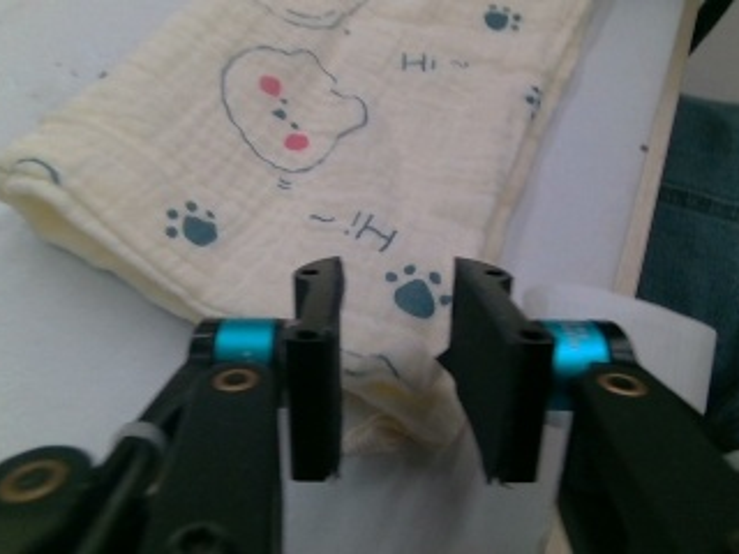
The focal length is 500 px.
Of the surface at (476, 372) and the cloth seen at (322, 151), the one nearer the lens is the surface at (476, 372).
Of the surface at (10, 153) and the surface at (520, 352), the one nearer the lens is the surface at (520, 352).
Of the surface at (483, 153) and the surface at (714, 275), the one nearer the lens is the surface at (483, 153).
